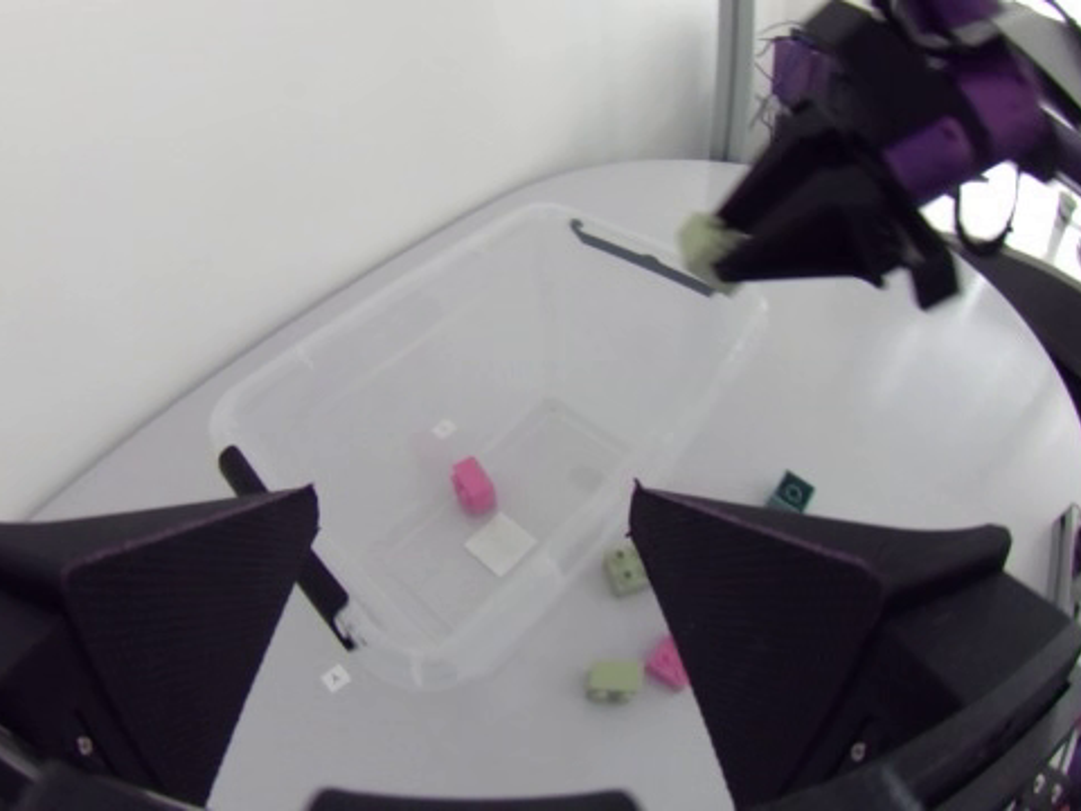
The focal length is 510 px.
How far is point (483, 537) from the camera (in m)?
0.370
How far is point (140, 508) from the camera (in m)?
0.417
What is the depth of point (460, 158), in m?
0.686
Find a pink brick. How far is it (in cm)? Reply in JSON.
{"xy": [471, 480], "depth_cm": 37.1}
